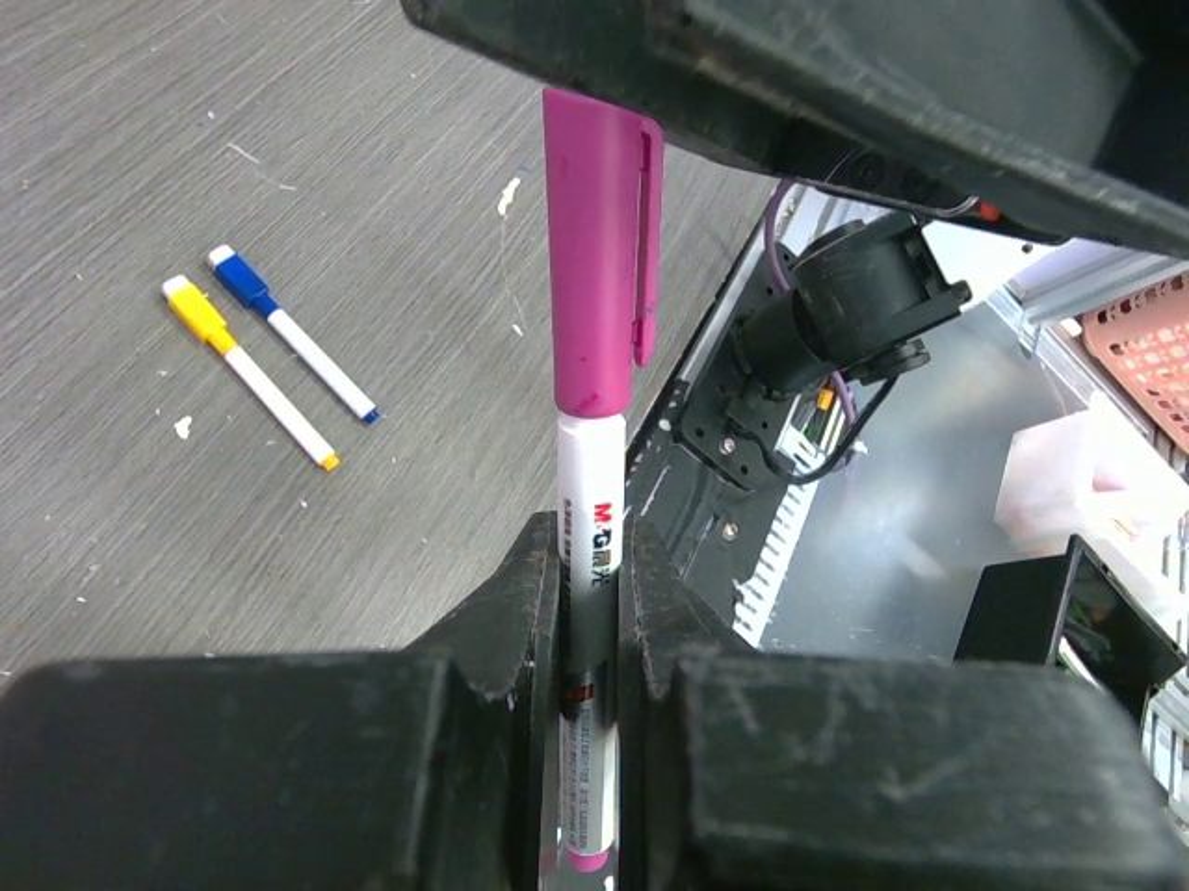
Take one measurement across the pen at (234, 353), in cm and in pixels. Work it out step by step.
Actual size ≈ 11.4 cm
Edges: (169, 281), (335, 466)
Size in pixels = √((335 - 169)² + (466 - 281)²) = 249 px
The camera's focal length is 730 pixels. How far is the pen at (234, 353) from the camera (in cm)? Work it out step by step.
Distance from the camera = focal length × actual size / size in pixels = 730 × 11.4 / 249 = 33.4 cm
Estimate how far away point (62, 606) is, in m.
0.291
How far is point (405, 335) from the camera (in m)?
0.397
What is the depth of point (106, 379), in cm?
32.0
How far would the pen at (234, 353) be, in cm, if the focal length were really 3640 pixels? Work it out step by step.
Distance from the camera = focal length × actual size / size in pixels = 3640 × 11.4 / 249 = 166.7 cm
